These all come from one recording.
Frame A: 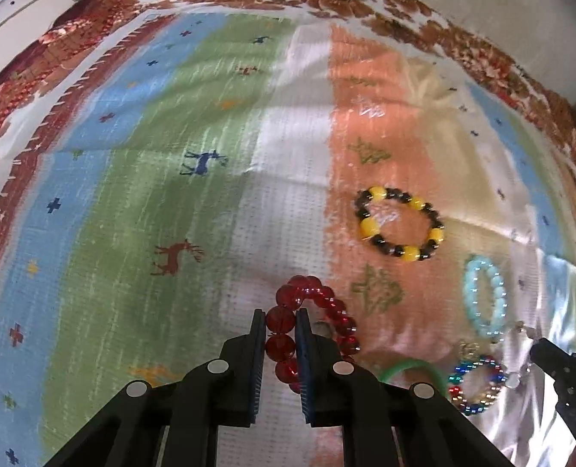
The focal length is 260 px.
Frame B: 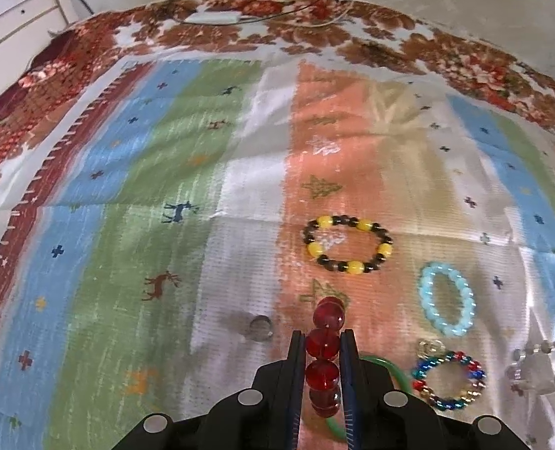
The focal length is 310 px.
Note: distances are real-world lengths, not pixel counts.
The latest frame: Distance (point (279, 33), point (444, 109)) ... 41.8 cm
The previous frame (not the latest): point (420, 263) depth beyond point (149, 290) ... 4.4 cm
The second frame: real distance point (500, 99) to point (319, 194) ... 65.9 cm
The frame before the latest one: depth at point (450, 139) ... 27.8 cm
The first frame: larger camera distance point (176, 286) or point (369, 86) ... Point (369, 86)
